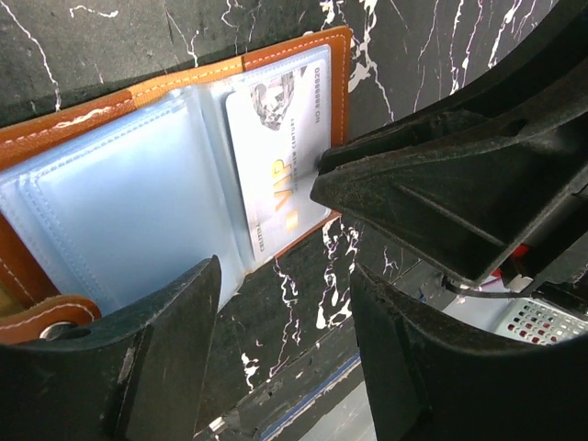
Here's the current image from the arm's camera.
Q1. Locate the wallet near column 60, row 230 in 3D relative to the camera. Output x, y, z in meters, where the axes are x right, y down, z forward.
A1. [-0.072, 0.002, 0.112]

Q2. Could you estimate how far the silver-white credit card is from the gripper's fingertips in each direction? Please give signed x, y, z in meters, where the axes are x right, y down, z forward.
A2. [-0.002, -0.064, 0.001]

